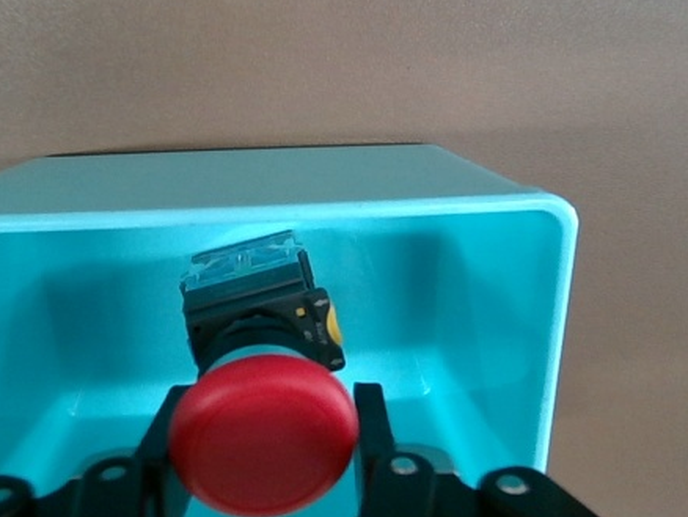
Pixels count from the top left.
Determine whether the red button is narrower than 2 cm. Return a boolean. false
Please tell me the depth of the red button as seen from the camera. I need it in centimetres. In this image, the depth of the red button is roughly 12.1 cm.
